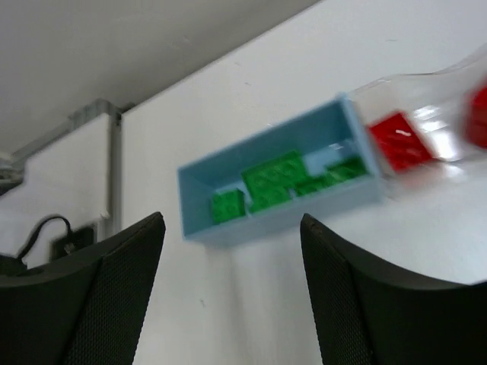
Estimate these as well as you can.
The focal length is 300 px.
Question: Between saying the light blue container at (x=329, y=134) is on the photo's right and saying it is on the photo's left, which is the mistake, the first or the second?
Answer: the second

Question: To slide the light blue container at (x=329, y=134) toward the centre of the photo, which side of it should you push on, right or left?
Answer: right

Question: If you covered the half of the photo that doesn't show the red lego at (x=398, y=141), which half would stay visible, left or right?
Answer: right

